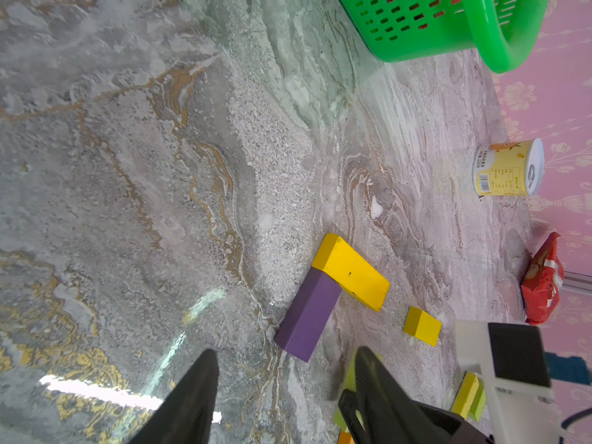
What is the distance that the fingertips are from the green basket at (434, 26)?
8 in
